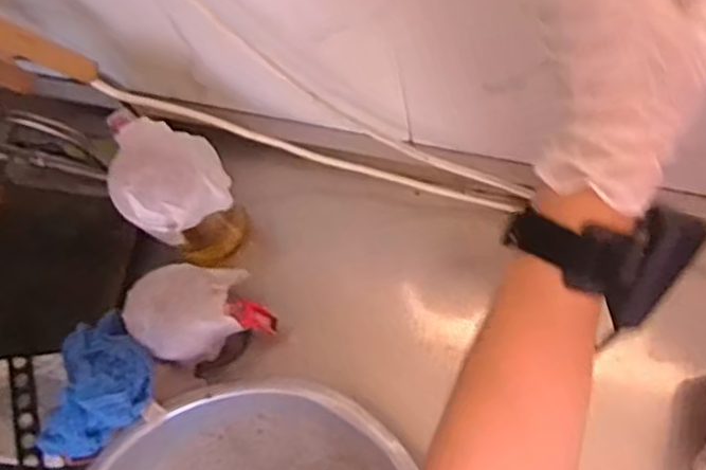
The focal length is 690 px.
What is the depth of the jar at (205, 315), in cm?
68.0
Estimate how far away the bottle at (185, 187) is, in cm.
67.9
